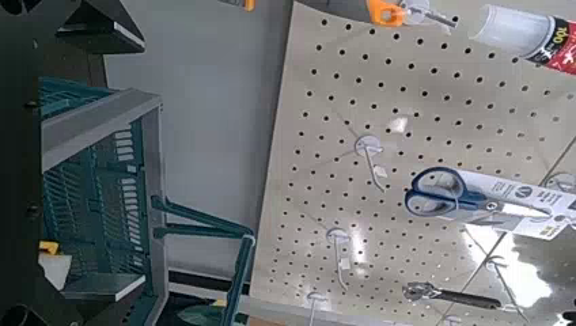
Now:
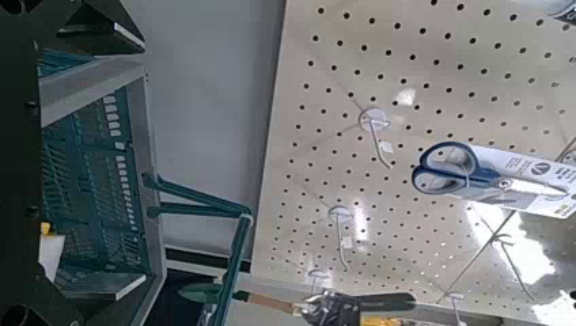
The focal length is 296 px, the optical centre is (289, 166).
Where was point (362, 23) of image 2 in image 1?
[356, 59]
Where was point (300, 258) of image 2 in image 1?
[299, 280]
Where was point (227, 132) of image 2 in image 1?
[230, 156]
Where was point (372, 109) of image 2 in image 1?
[367, 136]
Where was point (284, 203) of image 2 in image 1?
[284, 225]
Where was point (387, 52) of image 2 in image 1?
[380, 84]
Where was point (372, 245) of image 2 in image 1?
[370, 267]
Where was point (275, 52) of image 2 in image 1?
[276, 83]
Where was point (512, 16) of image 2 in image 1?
[491, 55]
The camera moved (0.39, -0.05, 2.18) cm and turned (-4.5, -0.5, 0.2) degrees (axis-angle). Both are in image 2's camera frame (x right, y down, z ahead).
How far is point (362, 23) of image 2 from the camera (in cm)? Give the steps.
In image 1: (356, 59)
Lens distortion: small
With the camera's turn undone = (356, 59) rotated by (4.5, 0.5, -0.2) degrees = (361, 31)
Disparity in y = 31 − 23 = 8 px, too small to triangulate
Depth by eye ≈ 32.7 cm
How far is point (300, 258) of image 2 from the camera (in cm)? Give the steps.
In image 1: (299, 280)
Lens distortion: small
With the camera's turn undone = (299, 280) rotated by (4.5, 0.5, -0.2) degrees = (302, 254)
Disparity in y = 254 − 258 = -4 px, too small to triangulate
Depth by eye ≈ 56.7 cm
